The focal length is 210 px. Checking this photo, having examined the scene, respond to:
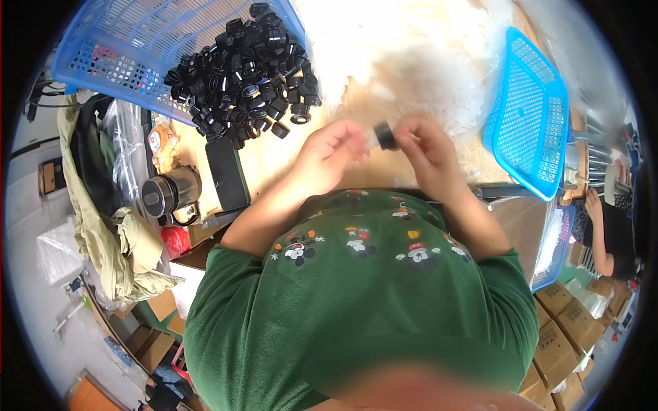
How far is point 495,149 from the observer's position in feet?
0.904

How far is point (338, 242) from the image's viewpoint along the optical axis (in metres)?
0.227

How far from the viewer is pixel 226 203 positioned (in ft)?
1.422

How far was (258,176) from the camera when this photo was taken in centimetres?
41.0

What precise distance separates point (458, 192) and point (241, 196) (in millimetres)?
397

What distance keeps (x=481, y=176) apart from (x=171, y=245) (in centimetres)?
83.2

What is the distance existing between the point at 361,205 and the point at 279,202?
123mm

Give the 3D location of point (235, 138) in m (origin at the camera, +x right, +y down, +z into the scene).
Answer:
(-0.186, -0.158, 0.373)

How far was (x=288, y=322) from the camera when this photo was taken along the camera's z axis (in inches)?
6.64

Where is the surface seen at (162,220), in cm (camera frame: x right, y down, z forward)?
(-48.6, 1.2, 47.7)

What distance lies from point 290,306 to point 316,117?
327mm

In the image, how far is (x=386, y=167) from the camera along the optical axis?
390 mm

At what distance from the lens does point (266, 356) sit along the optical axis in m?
0.146

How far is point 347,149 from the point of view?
23.9 centimetres

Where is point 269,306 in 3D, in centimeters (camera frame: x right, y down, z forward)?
(-5.4, 8.4, 17.8)

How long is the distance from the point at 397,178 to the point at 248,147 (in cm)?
30.6

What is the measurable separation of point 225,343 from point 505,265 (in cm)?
34.9

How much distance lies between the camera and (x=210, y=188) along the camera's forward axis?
44.8 centimetres
